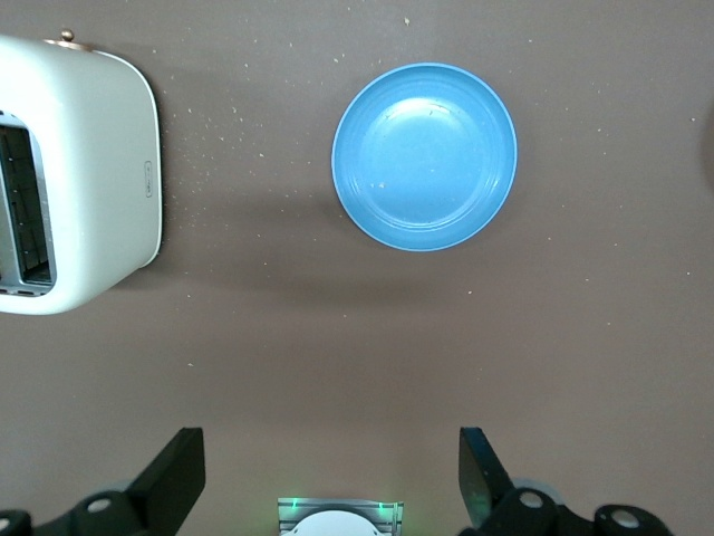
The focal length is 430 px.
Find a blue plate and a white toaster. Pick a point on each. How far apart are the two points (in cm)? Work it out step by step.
Blue plate: pixel (425, 150), depth ~ 47.7 cm
White toaster: pixel (80, 164), depth ~ 33.9 cm
Offset across the image ~ 29.7 cm
Depth offset = 47.7 - 33.9 = 13.8 cm
Total distance = sqrt(offset across the image**2 + depth offset**2) = sqrt(29.7**2 + 13.8**2) = 32.7 cm
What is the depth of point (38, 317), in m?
0.554
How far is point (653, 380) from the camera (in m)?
0.594
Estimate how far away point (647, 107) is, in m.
0.469
